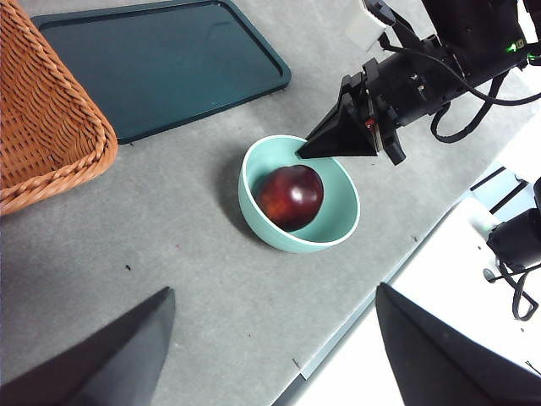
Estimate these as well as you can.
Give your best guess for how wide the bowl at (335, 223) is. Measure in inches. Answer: 4.6 inches, roughly.
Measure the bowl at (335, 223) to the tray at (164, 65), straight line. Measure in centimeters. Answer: About 25.6 centimeters, straight-line.
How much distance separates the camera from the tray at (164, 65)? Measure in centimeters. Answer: It's 42.6 centimeters away.
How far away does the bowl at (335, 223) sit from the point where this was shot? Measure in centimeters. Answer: It's roughly 36.7 centimeters from the lens.
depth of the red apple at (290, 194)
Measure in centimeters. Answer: 34.3 centimeters or so.
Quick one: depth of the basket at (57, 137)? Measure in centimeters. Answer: Estimated at 31.1 centimeters.
